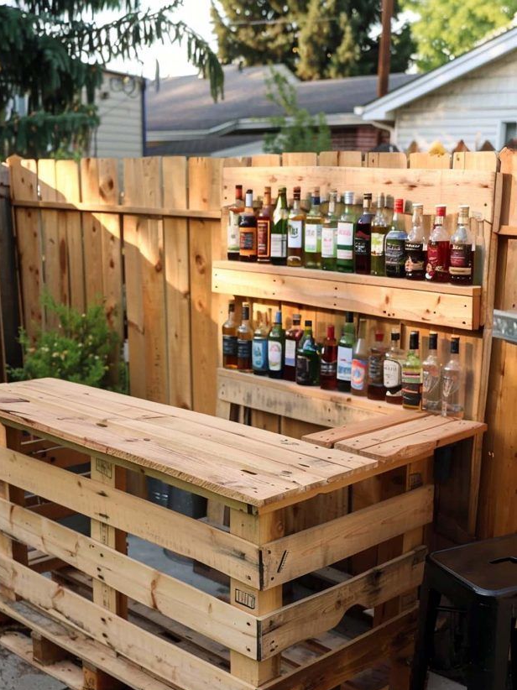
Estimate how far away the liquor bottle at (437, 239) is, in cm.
393.2
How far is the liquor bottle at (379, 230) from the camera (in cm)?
419.1
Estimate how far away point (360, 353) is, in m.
4.37
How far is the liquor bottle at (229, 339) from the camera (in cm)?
512.5
